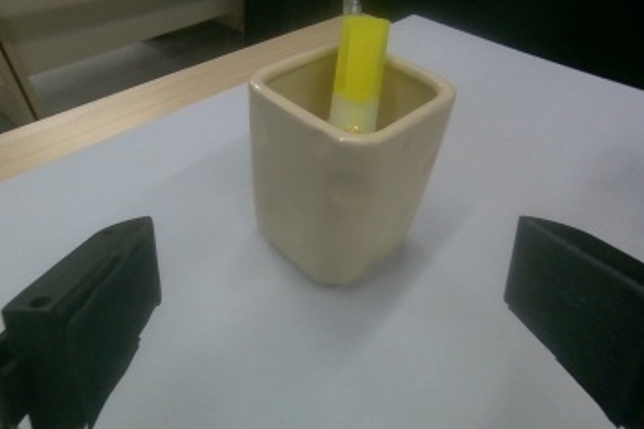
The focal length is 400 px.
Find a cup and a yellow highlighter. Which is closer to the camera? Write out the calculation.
Cup: pixel (338, 178), depth ≈ 17.1 cm
Yellow highlighter: pixel (366, 30), depth ≈ 19.4 cm
Comparison: 17.1 < 19.4
Answer: cup
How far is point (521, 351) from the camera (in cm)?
21.3
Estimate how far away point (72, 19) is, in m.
1.28
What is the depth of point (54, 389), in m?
0.06
